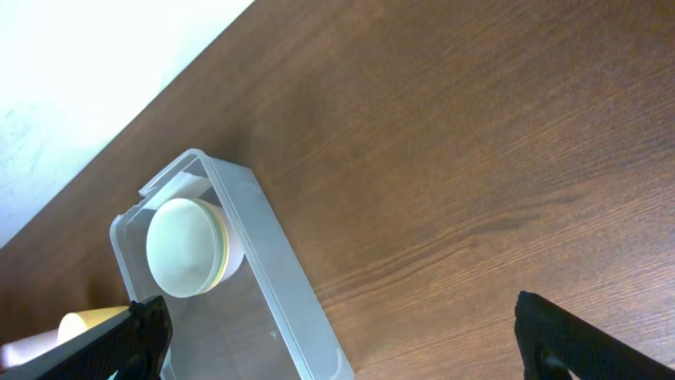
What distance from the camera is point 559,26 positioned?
31.8 centimetres

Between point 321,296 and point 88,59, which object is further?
point 88,59

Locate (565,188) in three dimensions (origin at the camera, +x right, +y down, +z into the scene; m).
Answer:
(0.210, 0.000, 0.308)

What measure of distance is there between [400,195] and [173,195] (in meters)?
0.284

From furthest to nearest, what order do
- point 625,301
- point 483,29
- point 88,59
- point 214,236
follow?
1. point 88,59
2. point 214,236
3. point 483,29
4. point 625,301

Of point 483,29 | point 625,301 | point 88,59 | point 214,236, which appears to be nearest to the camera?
point 625,301

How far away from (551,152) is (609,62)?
3.53 inches

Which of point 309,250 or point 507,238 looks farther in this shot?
point 309,250

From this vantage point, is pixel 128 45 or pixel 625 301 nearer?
pixel 625 301

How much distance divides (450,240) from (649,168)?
173mm

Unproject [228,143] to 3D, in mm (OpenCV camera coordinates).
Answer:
(-152, -66, 490)

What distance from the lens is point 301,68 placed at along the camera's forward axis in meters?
0.443

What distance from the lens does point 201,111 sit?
0.518 meters

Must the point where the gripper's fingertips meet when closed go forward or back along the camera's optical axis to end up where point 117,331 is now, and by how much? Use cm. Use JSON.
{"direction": "back", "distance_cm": 2.1}

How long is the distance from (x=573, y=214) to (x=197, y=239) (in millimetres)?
403

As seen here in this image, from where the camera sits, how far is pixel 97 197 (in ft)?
2.049

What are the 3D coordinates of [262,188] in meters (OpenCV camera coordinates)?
(-0.096, -0.001, 0.457)

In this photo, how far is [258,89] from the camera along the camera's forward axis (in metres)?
0.471

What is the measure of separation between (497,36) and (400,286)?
0.276 m

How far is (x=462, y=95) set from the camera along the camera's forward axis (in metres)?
0.353

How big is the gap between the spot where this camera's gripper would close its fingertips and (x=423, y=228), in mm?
283

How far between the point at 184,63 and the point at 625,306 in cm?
61.7

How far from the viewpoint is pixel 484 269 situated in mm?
333

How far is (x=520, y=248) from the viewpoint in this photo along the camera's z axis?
0.321 metres

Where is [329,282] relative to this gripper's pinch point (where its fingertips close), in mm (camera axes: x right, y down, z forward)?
(-6, 76, 311)

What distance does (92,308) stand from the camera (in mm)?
609

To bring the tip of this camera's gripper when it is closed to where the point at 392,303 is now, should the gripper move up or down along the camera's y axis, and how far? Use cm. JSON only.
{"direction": "down", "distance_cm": 9.0}
